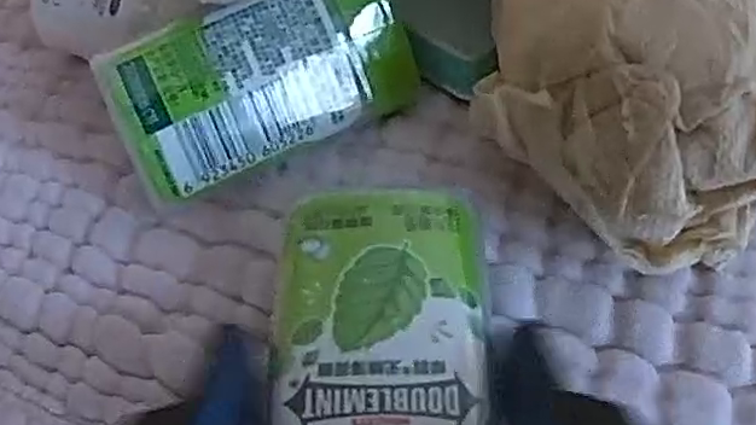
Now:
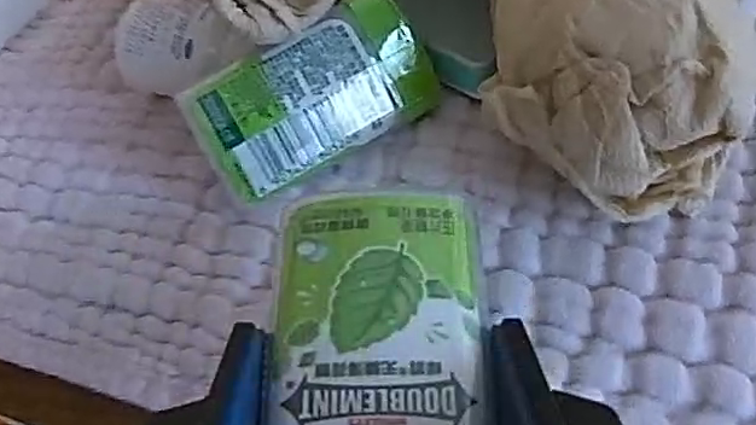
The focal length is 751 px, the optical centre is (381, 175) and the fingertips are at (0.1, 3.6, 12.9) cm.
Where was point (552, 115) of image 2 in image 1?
[568, 130]
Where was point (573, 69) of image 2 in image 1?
[605, 75]
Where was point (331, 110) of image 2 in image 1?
[283, 94]
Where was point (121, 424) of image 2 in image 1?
out of view
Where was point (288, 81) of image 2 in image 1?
[232, 54]
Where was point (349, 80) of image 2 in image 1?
[309, 59]
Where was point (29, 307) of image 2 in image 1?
out of view
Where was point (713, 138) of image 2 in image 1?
out of view
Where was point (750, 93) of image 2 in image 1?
out of view
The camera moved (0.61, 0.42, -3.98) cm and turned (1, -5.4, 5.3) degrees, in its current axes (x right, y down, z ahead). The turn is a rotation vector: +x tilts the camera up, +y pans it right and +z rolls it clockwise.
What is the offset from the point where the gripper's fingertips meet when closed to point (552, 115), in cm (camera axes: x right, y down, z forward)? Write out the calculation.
In image 1: (568, 130)
Lens distortion: small
Corrected for the turn = (568, 130) rotated by (-1, 5.4, -5.3) degrees = (640, 121)
Shift in x = 640 − 552 = 88 px
Pixels from centre = 640 − 381 = 259 px
Depth = (focal length × move right − pixels from centre × move ahead) / shift = (751 × 0.61 − 259 × (-3.98)) / 88 = (458.11 − (-1030.82)) / 88 = 1488.93 / 88 = 16.9 cm
Right of the camera = (x − centre x) × depth / focal length = (552 − 381) × 16.9 / 751 = 3.8 cm
Down from the camera = (y − centre y) × depth / focal length = (115 − 175) × 16.9 / 751 = -1.4 cm
Offset = (right, down, depth) − fingertips = (3.8, -1.4, 16.9) − (0.1, 3.6, 12.9) = (3.7, -5.0, 4.0) cm
Between the fingers? no
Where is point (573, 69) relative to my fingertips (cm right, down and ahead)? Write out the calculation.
In image 1: (605, 75)
Lens distortion: small
Corrected for the turn = (605, 75) rotated by (-1, 5.4, -5.3) degrees = (674, 61)
Shift in x = 674 − 573 = 101 px
Pixels from centre = 674 − 381 = 293 px
Depth = (focal length × move right − pixels from centre × move ahead) / shift = (751 × 0.61 − 293 × (-3.98)) / 101 = (458.11 − (-1166.14)) / 101 = 1624.25 / 101 = 16.1 cm
Right of the camera = (x − centre x) × depth / focal length = (573 − 381) × 16.1 / 751 = 4.1 cm
Down from the camera = (y − centre y) × depth / focal length = (69 − 175) × 16.1 / 751 = -2.3 cm
Offset = (right, down, depth) − fingertips = (4.1, -2.3, 16.1) − (0.1, 3.6, 12.9) = (4.0, -5.9, 3.2) cm
Between the fingers? no
